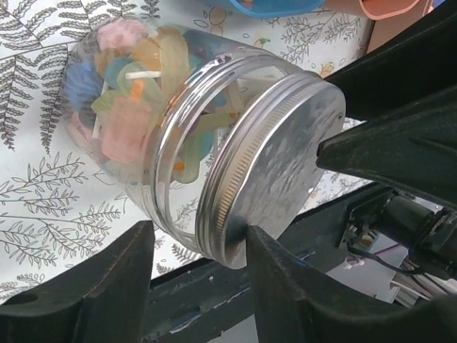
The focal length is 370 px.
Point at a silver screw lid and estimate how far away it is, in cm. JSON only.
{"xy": [264, 173], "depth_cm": 13.2}
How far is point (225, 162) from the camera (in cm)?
12.7
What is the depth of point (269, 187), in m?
0.141
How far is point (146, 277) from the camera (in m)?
0.122
